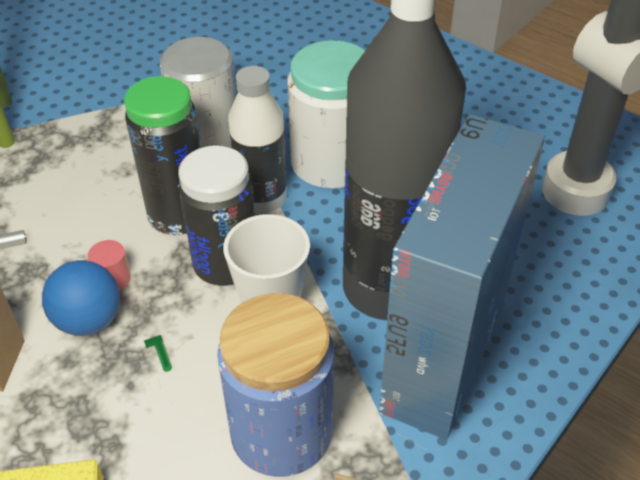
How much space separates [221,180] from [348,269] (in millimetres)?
139

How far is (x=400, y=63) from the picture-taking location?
22.98 inches

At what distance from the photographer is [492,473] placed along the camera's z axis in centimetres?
66.6

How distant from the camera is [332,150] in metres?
0.84

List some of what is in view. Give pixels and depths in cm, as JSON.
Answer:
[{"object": "hex key", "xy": [160, 351], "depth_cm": 73.7}, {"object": "cylinder", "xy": [112, 260], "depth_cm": 77.0}]

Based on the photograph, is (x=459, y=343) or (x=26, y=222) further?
(x=26, y=222)

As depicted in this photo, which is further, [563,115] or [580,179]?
[563,115]

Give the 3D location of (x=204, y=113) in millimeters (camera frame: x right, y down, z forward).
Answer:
(-118, -129, 866)

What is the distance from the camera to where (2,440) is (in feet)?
2.25

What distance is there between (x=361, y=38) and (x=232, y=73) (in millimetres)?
261

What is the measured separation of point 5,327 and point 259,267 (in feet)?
0.73

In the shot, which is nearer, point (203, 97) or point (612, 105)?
point (612, 105)

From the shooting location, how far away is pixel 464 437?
27.07 inches

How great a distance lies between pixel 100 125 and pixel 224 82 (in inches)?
7.25

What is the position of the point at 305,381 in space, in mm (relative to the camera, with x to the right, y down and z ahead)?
(-10, 96, 577)

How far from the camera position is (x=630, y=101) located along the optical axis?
2.17 metres

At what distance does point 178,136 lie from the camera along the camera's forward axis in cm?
74.6

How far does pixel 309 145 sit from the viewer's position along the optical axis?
84.2 cm
